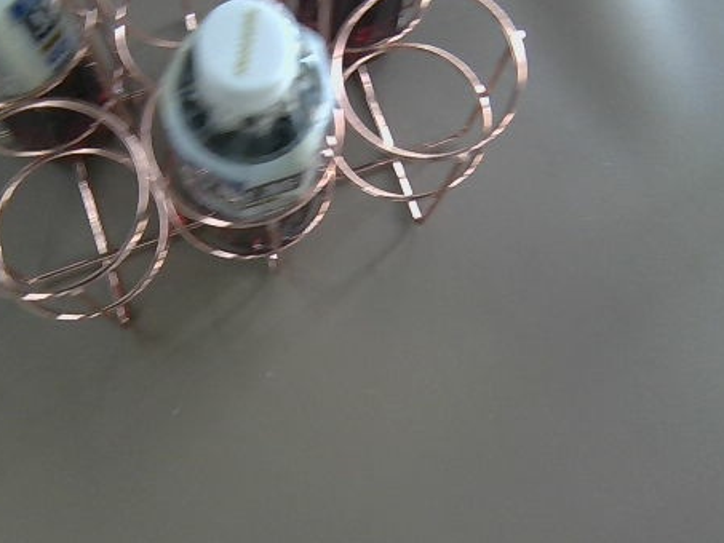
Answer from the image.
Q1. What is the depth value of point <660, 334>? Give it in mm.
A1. The depth is 434 mm.

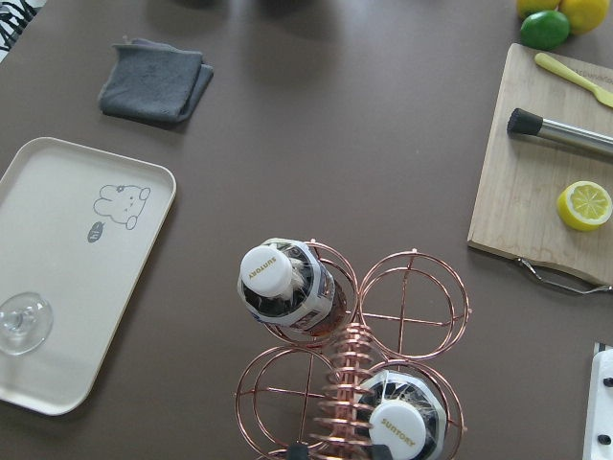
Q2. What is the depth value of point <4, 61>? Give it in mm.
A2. The depth is 653 mm.

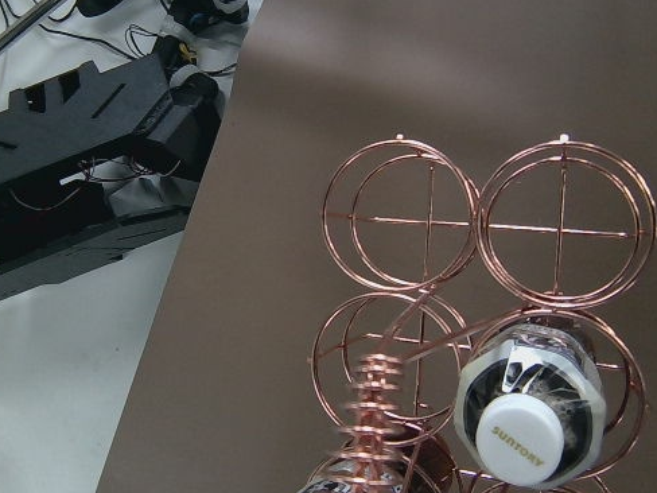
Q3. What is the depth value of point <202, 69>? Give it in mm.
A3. The depth is 739 mm.

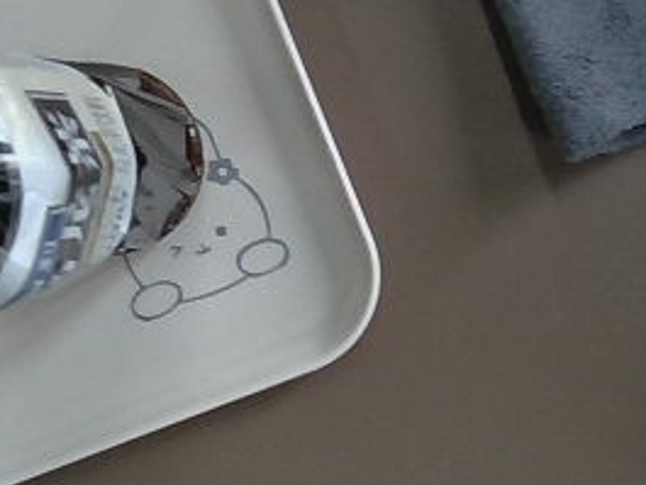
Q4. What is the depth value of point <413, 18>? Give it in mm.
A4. The depth is 384 mm.

